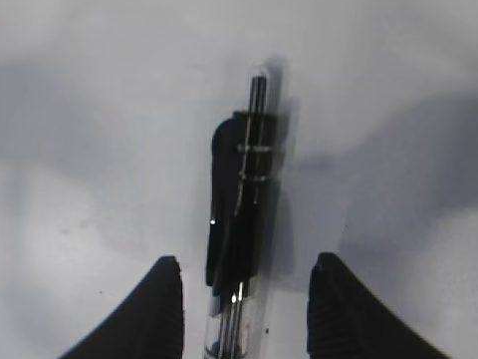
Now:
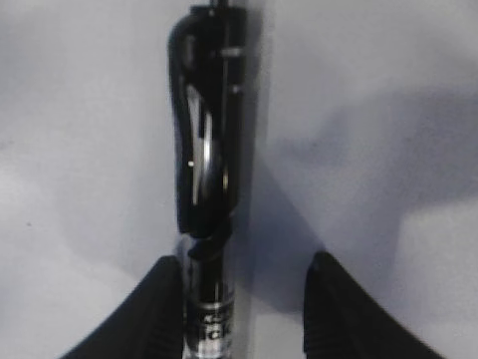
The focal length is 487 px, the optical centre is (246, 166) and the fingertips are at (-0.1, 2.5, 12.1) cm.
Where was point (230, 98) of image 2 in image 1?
[256, 184]
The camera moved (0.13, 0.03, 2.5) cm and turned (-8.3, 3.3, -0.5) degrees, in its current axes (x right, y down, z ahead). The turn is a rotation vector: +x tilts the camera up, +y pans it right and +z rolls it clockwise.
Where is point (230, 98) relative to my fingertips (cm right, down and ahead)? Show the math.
Match in image 1: (256, 184)
Lens distortion: small
Corrected for the turn = (256, 184) rotated by (8.3, -3.3, 0.5) degrees = (228, 113)
Disparity in y = 113 − 98 = 15 px
Pixels from centre = 113 − 166 = -53 px
Depth = (focal length × move down − pixels from centre × move ahead) / disparity = (487 × 0.03 − (-53) × 2.5) / 15 = (14.61 − (-132.5)) / 15 = 147.11 / 15 = 9.8 cm
Right of the camera = (x − centre x) × depth / focal length = (230 − 246) × 9.8 / 487 = -0.3 cm
Down from the camera = (y − centre y) × depth / focal length = (98 − 166) × 9.8 / 487 = -1.4 cm
From the fingertips = (right, down, depth) − fingertips = (-0.3, -1.4, 9.8) − (-0.1, 2.5, 12.1) = (-0.2, -3.9, -2.3) cm
Between the fingers? no
